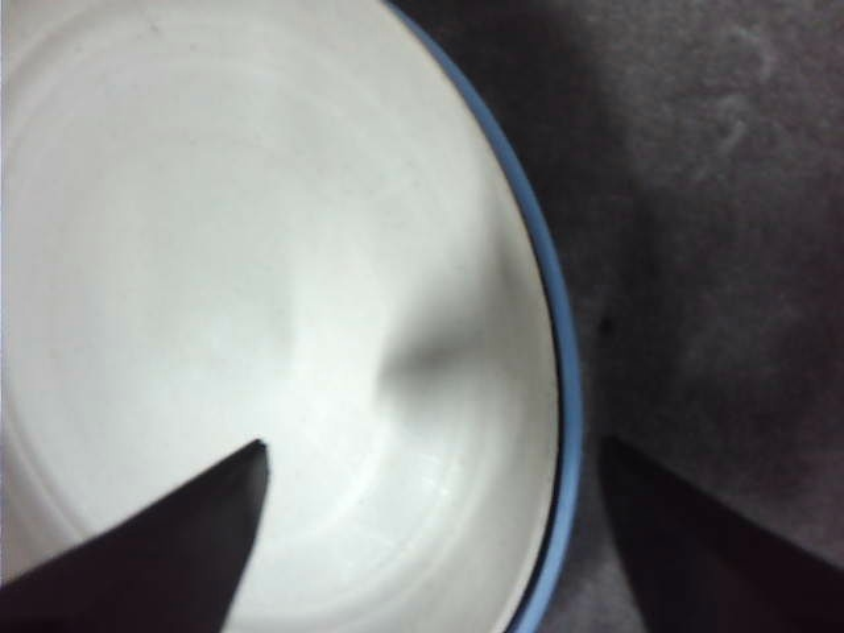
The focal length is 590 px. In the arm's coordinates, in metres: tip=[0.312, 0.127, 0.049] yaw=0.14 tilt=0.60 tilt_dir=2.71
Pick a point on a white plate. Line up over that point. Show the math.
White plate: at (265, 236)
Spot straight below the gripper: (469, 440)
Gap right in the picture ≈ -0.058 m
Gap up in the picture ≈ 0.048 m
Picture right, in the arm's axes = (cos(yaw), sin(yaw)) = (cos(0.14), sin(0.14)) = (0.990, 0.140)
Picture up, in the arm's axes = (-sin(yaw), cos(yaw)) = (-0.140, 0.990)
Move = gap right · picture right + gap up · picture up = -0.058 · (0.990, 0.140) + 0.048 · (-0.140, 0.990) = (-0.064, 0.039) m
Goal = tip + move = (0.312, 0.127) + (-0.064, 0.039) = (0.248, 0.166) m
Distance to move = √((-0.064)² + 0.039²) = 0.075 m
Lined up before moving (within 0.02 m)? 0.075 ≥ 0.02, so no
